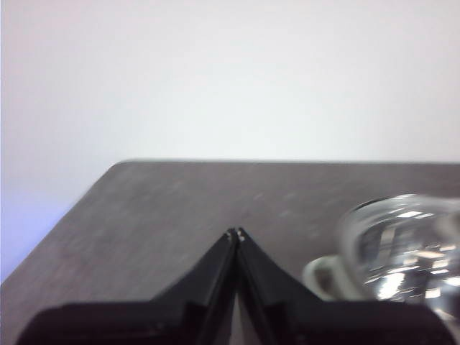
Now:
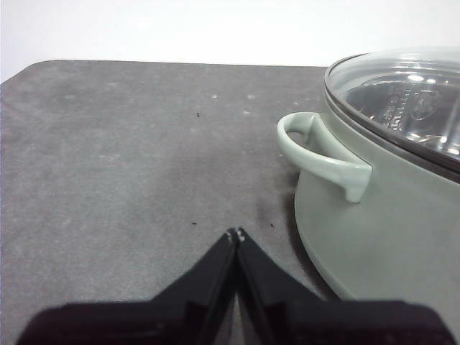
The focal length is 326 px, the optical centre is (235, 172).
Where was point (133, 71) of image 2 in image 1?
[193, 171]
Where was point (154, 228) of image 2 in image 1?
hidden
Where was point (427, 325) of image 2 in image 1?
on the gripper
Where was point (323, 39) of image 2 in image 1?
[354, 139]
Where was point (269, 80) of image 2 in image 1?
[307, 177]
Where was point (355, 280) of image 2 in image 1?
out of view
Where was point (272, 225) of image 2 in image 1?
hidden
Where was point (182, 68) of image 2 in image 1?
[233, 166]
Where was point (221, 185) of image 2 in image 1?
hidden
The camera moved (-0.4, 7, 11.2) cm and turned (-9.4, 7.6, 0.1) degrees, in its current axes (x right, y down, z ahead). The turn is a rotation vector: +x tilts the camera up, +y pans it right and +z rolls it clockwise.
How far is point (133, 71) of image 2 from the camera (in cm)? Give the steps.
Same point in image 1: (193, 171)
Lens distortion: small
Without the rotation = (193, 171) rotated by (9.4, -7.6, -0.1) degrees = (147, 116)
Disparity in y = 116 - 71 = 45 px
Pixels from centre = 116 - 172 = -56 px
Depth = (focal length * move down - pixels from centre * move ahead) / disparity = (326 * 7 - (-56) * 11.2) / 45 = (2282 - (-627.2)) / 45 = 2909.2 / 45 = 64.6 cm
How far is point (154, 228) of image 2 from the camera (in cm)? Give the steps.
Same point in image 1: hidden, so can't triangulate
Depth by eye ~ 29.7 cm
